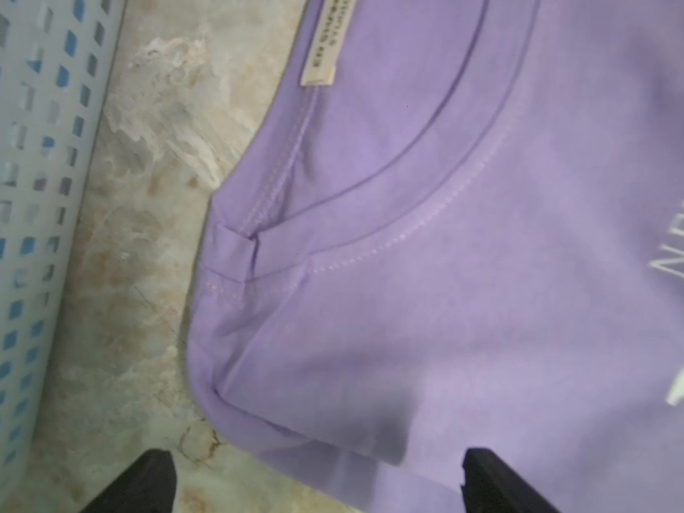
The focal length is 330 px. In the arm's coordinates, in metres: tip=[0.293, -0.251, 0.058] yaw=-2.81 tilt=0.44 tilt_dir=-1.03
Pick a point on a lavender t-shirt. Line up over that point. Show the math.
Lavender t-shirt: pixel (498, 261)
Spot straight below the gripper: (329, 397)
Offset right in the image ≈ 0.065 m
Offset up in the image ≈ 0.053 m
Image right, in the arm's axes = (cos(yaw), sin(yaw)) = (cos(-2.81), sin(-2.81)) = (-0.946, -0.326)
Image up, in the arm's axes = (-sin(yaw), cos(yaw)) = (0.326, -0.946)
Move = offset right × image right + offset up × image up = 0.065 × (-0.946, -0.326) + 0.053 × (0.326, -0.946) = (-0.044, -0.071) m
Target = tip + move = (0.293, -0.251) + (-0.044, -0.071) = (0.249, -0.322) m
Length of the move = √((-0.044)² + (-0.071)²) = 0.084 m
Lined up already (within 0.02 m)? 0.084 ≥ 0.02, so no
